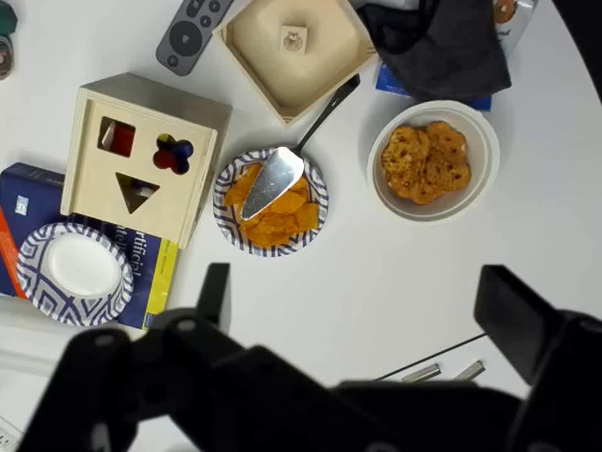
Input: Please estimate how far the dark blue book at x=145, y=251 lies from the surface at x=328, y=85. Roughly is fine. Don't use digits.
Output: thirty-two centimetres
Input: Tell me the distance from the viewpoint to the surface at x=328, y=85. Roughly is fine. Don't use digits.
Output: fifty-five centimetres
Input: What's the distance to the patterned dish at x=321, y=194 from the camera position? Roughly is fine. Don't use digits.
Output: sixty centimetres
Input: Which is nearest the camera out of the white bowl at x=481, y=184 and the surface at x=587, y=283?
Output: the white bowl at x=481, y=184
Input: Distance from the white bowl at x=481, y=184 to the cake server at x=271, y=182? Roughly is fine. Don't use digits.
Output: twenty-five centimetres
